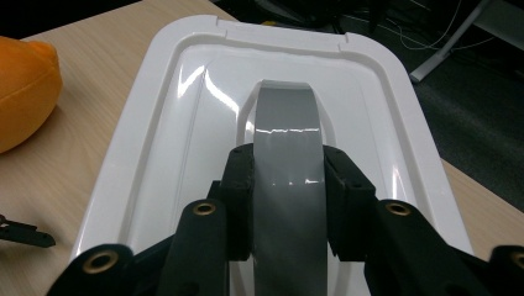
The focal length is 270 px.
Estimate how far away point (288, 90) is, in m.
0.130
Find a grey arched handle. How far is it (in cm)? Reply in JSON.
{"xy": [287, 135], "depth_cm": 10.0}
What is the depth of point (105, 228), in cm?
12.9
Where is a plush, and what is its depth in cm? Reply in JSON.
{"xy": [21, 93], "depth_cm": 26.0}
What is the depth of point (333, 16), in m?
1.715
